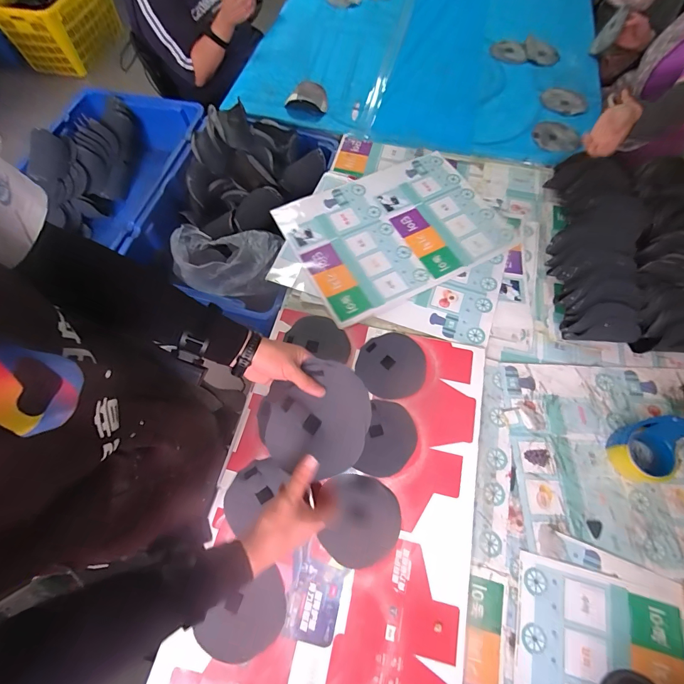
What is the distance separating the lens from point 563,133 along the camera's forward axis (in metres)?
1.144

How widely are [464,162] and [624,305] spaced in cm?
60.3

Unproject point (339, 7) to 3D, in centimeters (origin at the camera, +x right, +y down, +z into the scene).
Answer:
(-0.9, -142.6, 150.9)

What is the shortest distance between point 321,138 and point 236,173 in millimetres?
308

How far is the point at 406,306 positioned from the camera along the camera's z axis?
32.64 inches

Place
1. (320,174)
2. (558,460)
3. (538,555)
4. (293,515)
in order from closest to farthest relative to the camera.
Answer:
1. (293,515)
2. (538,555)
3. (558,460)
4. (320,174)

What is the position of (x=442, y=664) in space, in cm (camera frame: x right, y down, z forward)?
(15.9, 50.8, 55.8)

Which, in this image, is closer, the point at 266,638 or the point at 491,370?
the point at 266,638

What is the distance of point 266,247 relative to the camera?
3.139 feet

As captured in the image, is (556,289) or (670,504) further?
(556,289)

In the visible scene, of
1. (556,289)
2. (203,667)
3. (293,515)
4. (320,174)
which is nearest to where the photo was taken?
(293,515)

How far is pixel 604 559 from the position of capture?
632mm

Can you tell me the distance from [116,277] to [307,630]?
611 millimetres

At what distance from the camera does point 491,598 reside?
1.988ft

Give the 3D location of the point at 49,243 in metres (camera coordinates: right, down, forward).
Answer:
(-0.339, -0.114, 0.409)

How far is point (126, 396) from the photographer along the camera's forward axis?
0.376 meters

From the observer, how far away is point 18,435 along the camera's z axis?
0.247 m

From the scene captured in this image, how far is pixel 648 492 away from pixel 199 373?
858 mm

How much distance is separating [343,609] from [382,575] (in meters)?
0.082

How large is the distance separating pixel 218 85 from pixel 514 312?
4.731 ft

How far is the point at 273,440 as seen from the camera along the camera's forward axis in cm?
51.9

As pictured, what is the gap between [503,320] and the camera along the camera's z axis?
820 mm

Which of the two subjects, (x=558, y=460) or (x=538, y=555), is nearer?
(x=538, y=555)
